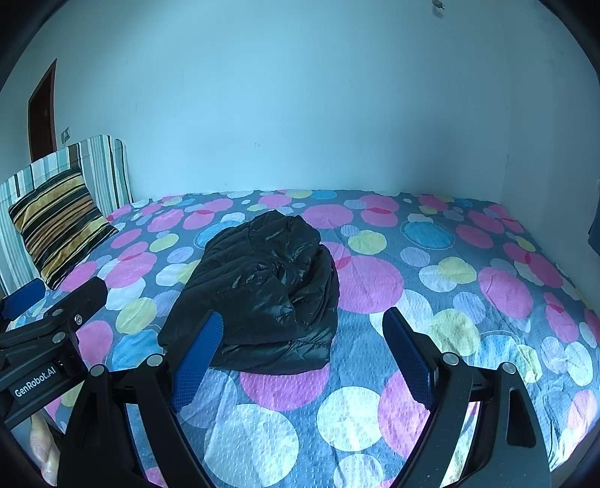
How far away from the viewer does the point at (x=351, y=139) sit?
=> 0.768 meters
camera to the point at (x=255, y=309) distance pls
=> 0.219 meters
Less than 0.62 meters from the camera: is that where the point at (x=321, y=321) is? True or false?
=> True
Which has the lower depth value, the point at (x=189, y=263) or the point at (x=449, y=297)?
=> The point at (x=449, y=297)
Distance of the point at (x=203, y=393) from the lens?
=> 0.236 meters
